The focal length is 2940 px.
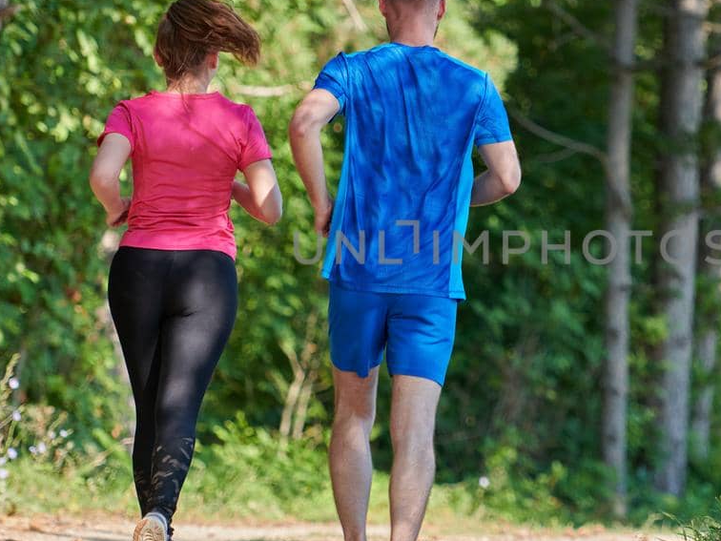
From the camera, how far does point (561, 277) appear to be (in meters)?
34.3

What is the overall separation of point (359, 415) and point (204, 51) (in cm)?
146

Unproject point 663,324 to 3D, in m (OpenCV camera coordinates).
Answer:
(3.61, 0.65, 34.90)

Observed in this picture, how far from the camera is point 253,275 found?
32.5 m

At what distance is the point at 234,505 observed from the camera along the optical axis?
77.6ft

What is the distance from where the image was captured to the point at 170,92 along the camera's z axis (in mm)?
10746

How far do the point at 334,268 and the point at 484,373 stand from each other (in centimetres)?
2394

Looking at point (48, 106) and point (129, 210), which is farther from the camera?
point (48, 106)

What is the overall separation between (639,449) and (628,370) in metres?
1.78

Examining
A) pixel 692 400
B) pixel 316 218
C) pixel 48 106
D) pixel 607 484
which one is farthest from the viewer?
pixel 692 400

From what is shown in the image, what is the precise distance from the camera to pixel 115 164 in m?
10.3

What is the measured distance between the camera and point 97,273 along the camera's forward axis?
82.0ft

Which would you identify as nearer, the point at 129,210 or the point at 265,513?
the point at 129,210

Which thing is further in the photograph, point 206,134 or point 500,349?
point 500,349

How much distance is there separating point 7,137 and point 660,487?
14622mm

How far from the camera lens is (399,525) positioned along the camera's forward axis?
33.2ft

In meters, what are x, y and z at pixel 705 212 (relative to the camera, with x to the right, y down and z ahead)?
(4.32, -0.73, 36.67)

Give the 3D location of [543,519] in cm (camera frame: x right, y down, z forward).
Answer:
(180, 245, 2891)

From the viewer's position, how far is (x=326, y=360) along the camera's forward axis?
107ft

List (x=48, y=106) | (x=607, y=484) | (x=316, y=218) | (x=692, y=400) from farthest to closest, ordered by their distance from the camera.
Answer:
(x=692, y=400), (x=607, y=484), (x=48, y=106), (x=316, y=218)

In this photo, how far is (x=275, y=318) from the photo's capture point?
31.9 metres

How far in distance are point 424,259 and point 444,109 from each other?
55 cm

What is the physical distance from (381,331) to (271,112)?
789 inches
